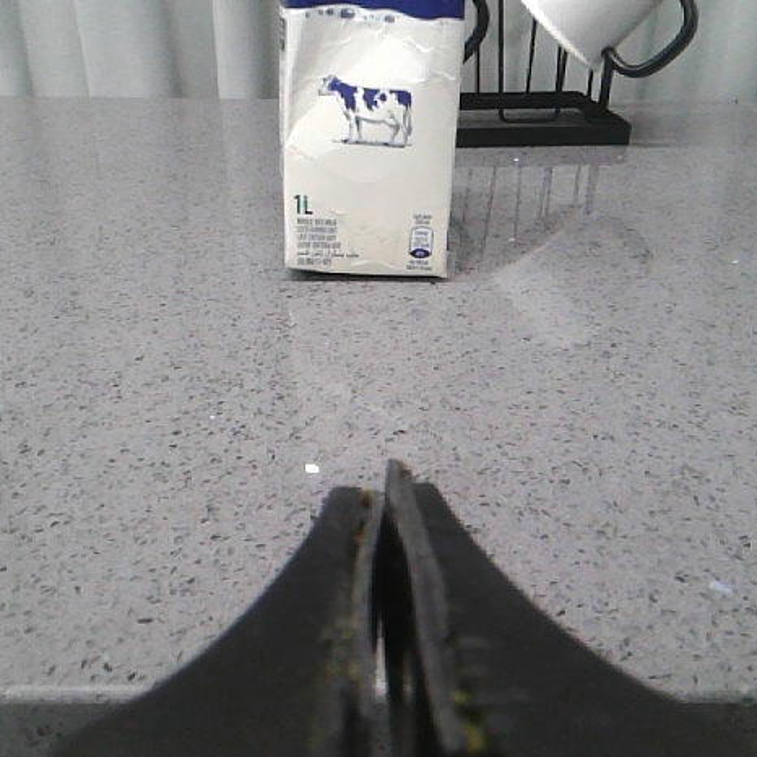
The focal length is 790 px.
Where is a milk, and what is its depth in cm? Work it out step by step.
Position in the image: (371, 65)
Edge pixels: (281, 138), (454, 138)
Apparent size = 454 - 281 = 173 px
Real size ≈ 7.2 cm
Depth = focal length · real size / apparent size = 790 · 7.2 / 173 = 32.9 cm
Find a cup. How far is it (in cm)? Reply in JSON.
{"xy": [588, 28], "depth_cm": 52.5}
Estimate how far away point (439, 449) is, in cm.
24.9
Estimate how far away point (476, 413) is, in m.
0.27
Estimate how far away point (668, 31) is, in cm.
72.0
